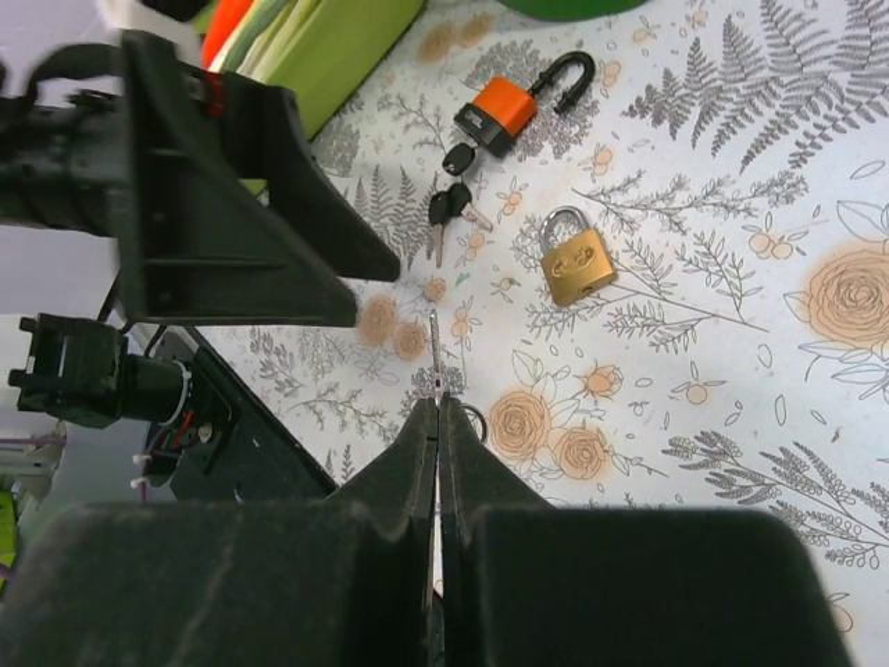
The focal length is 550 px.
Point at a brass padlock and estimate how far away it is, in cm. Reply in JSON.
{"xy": [578, 267], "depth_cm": 29.8}
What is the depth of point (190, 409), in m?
0.53
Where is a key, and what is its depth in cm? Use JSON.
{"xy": [461, 195], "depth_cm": 37.8}
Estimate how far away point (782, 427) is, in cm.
23.0
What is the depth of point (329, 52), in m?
0.45
